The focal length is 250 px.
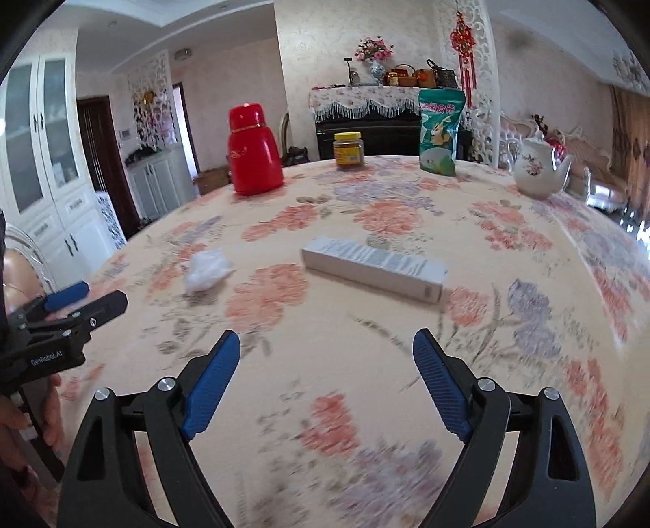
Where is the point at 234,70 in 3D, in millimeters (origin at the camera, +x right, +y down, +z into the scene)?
(-1447, -3076, 2798)

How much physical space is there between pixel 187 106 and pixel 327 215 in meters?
4.36

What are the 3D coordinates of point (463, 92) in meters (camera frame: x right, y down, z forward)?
(0.335, -0.432, 0.435)

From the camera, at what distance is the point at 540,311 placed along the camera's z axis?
7.38 inches

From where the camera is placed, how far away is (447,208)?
405 mm

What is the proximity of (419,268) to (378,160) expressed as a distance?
0.64 m

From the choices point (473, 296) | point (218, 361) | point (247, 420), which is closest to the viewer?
point (218, 361)

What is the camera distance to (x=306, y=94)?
2.14 metres

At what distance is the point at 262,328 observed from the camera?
0.23 m

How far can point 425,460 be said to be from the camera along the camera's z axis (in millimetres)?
112

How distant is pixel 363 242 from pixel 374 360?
18.6 centimetres

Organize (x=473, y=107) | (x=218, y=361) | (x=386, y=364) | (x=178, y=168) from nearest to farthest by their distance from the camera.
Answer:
(x=218, y=361), (x=386, y=364), (x=473, y=107), (x=178, y=168)

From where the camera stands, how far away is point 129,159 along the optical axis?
232.1 cm

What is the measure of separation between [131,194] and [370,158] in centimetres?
329.8

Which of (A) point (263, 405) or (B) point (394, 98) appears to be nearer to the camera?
(A) point (263, 405)

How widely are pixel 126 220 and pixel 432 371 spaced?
3632 mm

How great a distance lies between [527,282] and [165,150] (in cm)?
350.6

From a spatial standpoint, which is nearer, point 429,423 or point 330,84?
point 429,423

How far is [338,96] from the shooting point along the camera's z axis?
1.90 meters

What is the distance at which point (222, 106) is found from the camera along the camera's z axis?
3126 mm

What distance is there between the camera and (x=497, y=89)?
1.32 m

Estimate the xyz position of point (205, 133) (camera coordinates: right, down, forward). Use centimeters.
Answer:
(-199.9, -222.3, 334.5)

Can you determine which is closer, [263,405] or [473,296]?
[263,405]
